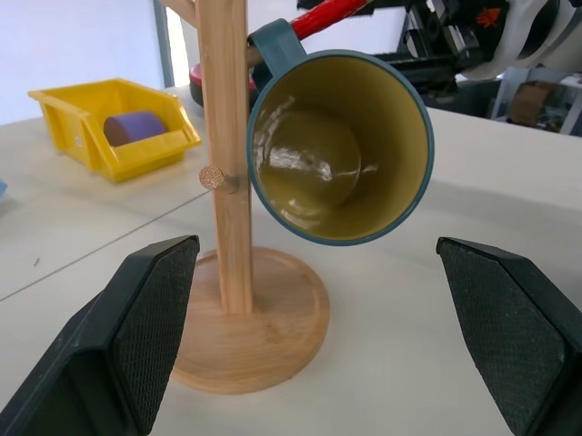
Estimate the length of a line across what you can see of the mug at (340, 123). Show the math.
True size ~ 7.5 cm
Opposite edges: (337, 244), (342, 50)
Apparent size = sqrt((342 - 337)**2 + (244 - 50)**2) = 194 px
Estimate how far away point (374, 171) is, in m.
0.183
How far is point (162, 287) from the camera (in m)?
0.076
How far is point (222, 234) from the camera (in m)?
0.207
